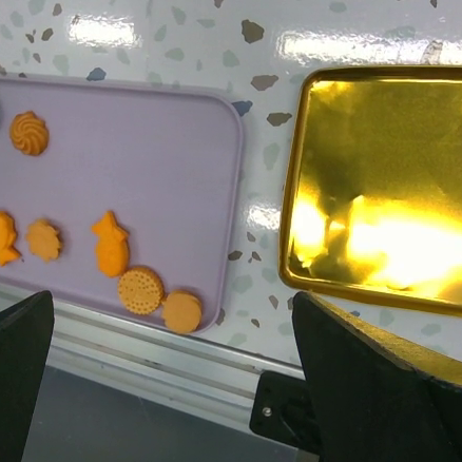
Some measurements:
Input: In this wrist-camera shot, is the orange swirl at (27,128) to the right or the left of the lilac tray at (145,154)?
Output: Left
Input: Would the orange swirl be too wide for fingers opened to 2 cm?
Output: Yes
